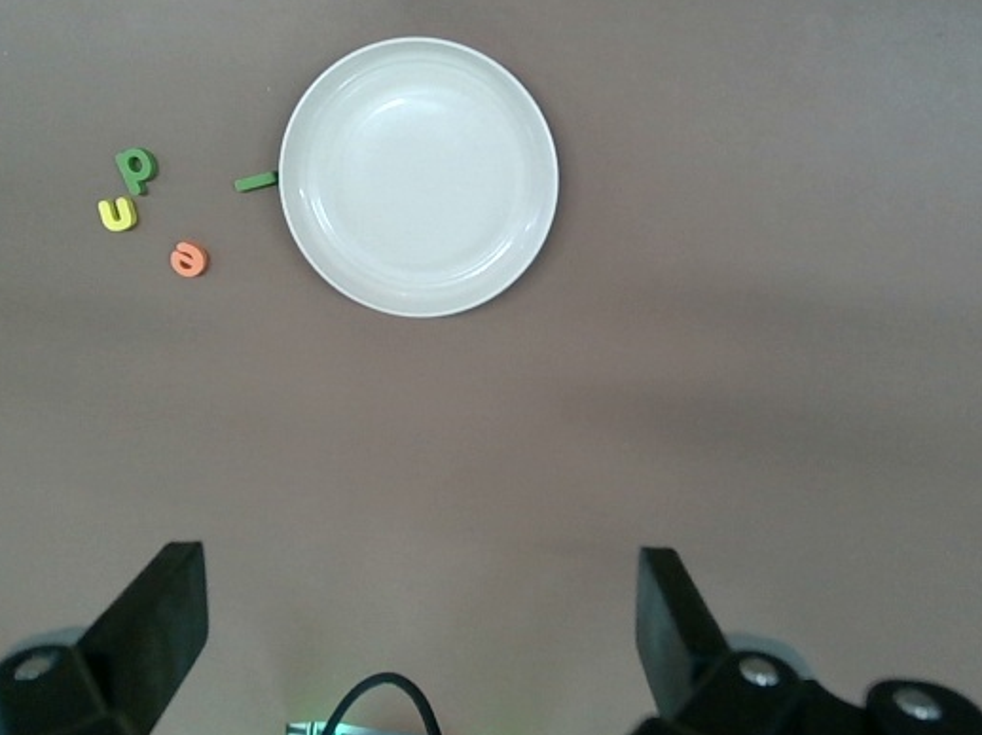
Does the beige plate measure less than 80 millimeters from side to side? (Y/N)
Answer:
N
